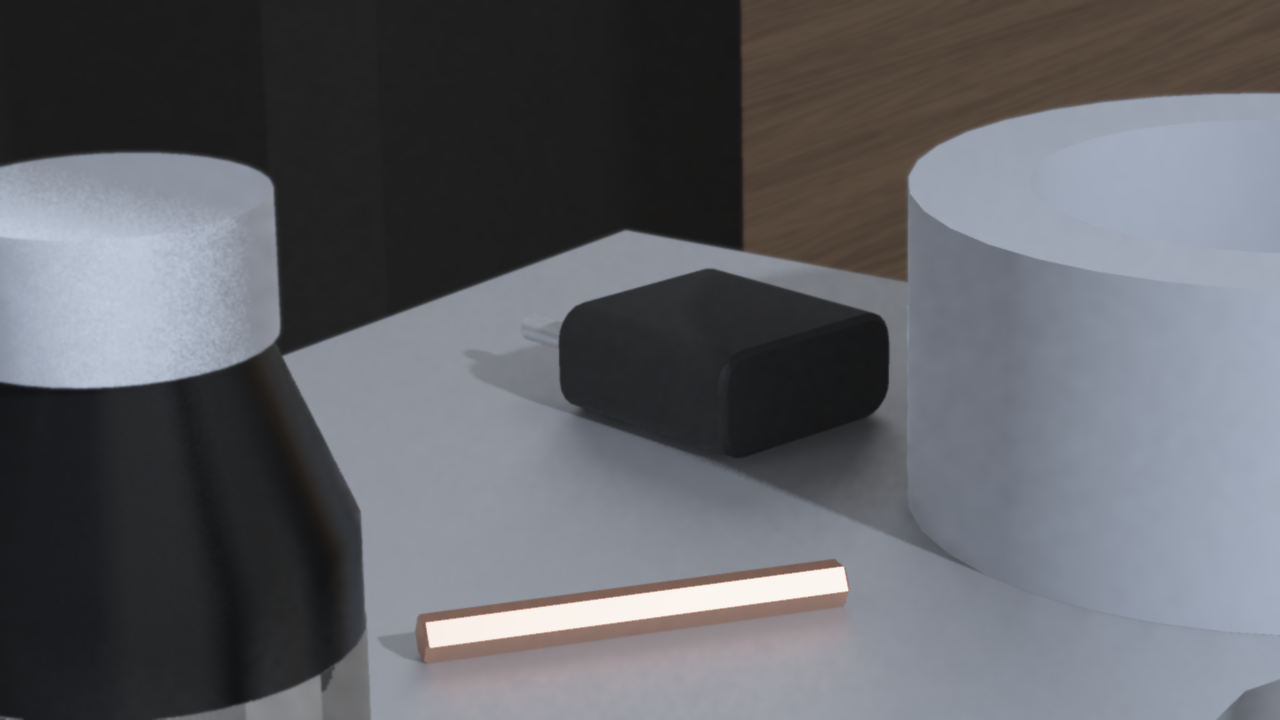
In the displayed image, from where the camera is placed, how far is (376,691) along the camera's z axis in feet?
1.555

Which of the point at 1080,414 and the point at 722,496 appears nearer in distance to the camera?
the point at 1080,414

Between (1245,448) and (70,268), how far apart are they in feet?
0.709

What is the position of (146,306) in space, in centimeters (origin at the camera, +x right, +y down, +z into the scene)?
(-4.2, -0.5, 30.9)

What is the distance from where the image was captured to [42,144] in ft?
8.449

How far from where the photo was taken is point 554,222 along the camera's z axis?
186.8 centimetres

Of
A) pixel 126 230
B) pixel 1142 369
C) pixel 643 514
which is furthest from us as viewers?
pixel 643 514

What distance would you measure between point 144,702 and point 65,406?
26mm

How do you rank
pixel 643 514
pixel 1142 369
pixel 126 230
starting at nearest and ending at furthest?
pixel 126 230 → pixel 1142 369 → pixel 643 514

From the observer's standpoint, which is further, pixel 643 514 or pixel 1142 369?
pixel 643 514

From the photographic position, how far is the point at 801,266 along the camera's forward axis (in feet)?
2.169

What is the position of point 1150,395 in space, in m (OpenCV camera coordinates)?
(0.068, 0.005, 0.483)

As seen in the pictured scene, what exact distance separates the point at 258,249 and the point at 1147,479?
200 millimetres

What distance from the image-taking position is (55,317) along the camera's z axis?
0.308m

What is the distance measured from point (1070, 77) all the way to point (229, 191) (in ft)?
12.838

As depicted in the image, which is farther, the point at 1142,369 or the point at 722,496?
the point at 722,496

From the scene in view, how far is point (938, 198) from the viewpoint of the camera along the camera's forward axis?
1.705 ft

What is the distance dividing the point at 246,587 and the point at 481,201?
1.508 metres

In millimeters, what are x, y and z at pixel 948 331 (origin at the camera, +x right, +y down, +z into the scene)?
(43, -4, 509)

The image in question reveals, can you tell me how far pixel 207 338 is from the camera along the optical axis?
31.3 centimetres

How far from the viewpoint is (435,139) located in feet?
5.841

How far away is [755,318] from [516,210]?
127.5 centimetres

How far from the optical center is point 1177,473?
48.4 cm
